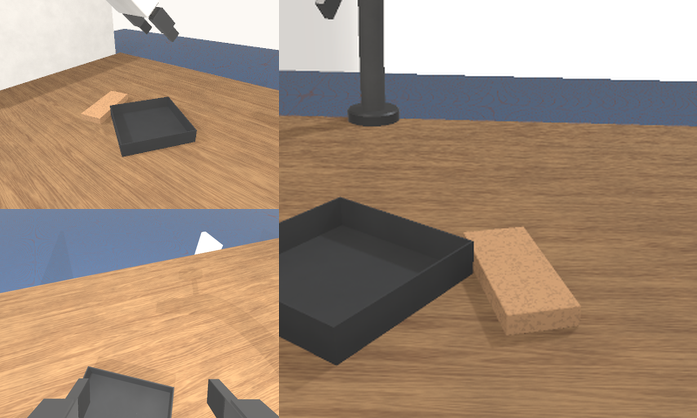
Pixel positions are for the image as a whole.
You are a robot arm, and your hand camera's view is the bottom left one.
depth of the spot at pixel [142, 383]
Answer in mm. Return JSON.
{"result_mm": 374}

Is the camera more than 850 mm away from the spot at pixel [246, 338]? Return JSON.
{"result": false}

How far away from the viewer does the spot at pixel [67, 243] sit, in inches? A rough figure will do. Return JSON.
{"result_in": 91}

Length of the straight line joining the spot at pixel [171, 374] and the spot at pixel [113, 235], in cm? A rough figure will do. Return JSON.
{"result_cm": 247}

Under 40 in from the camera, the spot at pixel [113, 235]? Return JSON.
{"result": false}

